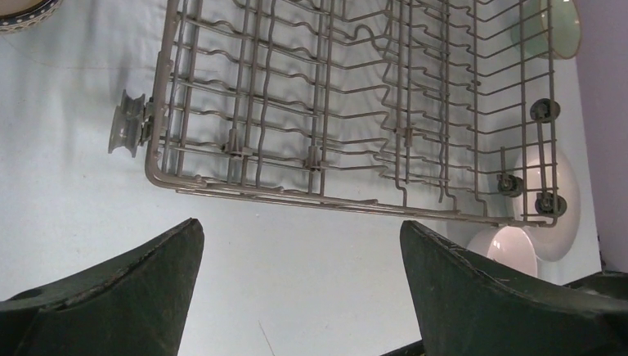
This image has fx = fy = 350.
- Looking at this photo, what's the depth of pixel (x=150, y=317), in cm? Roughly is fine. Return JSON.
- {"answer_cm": 10}
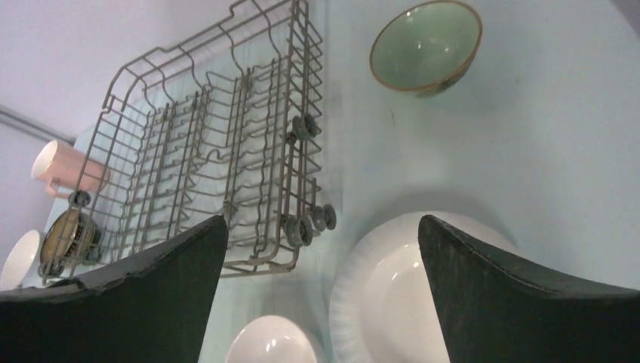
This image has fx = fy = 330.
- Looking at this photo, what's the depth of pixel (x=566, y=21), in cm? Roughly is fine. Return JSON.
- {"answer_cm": 34}
